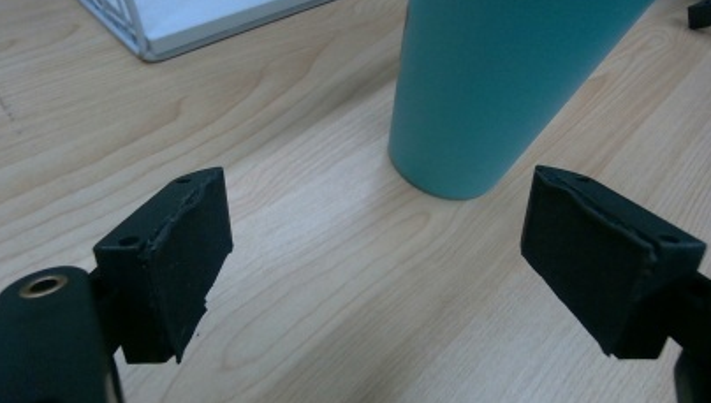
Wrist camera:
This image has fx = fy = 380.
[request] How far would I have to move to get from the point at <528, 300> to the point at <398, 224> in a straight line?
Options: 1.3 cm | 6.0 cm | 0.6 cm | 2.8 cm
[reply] 6.0 cm
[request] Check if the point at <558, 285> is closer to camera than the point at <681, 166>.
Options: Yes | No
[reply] Yes
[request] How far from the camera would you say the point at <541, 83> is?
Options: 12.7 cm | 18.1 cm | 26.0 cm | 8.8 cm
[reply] 12.7 cm
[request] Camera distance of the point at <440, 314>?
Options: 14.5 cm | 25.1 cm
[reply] 14.5 cm
